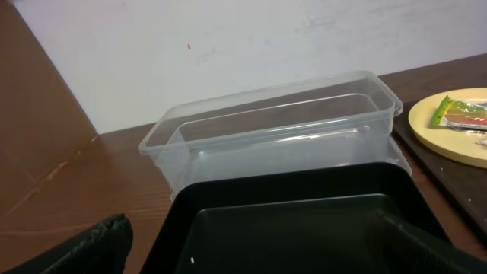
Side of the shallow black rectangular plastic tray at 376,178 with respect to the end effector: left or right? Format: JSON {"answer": "right"}
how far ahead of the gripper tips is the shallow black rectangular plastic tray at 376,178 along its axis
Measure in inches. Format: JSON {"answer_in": 6.4}
